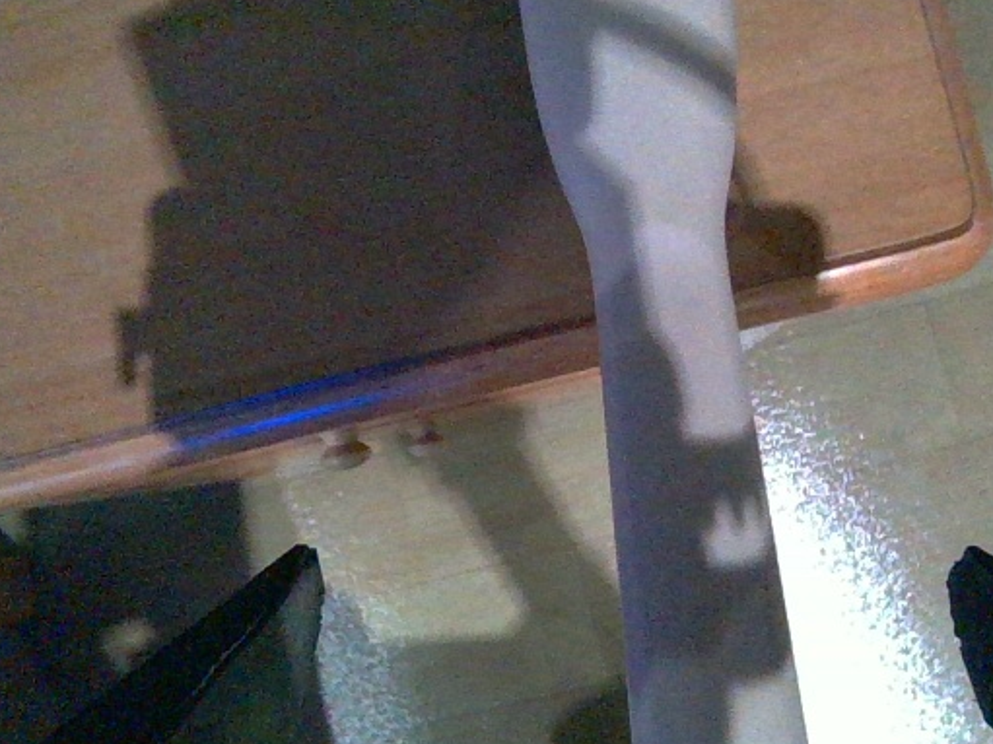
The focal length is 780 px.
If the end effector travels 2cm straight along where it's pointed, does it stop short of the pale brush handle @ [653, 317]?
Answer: Yes.
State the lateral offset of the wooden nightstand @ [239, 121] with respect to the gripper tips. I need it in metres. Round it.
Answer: Left 0.09m.
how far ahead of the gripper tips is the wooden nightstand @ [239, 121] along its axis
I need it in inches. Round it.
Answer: ~5in.
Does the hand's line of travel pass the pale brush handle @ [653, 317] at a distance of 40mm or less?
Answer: Yes.
